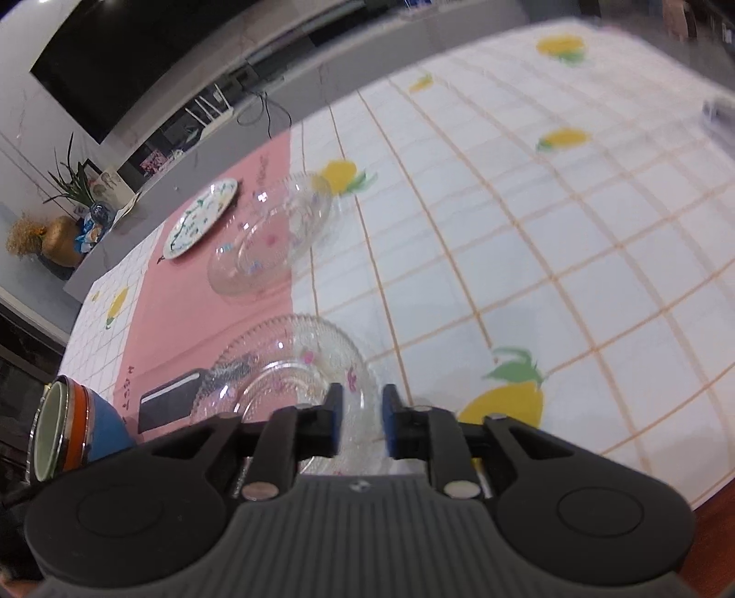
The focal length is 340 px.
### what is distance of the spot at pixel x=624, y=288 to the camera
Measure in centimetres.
14.5

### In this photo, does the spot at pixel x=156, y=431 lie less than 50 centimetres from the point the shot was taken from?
yes

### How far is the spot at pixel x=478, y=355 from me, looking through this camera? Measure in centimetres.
17.0

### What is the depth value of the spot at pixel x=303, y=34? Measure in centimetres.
119.1

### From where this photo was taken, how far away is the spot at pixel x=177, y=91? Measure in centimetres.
125.1

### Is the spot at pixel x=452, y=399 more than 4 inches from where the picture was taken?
yes

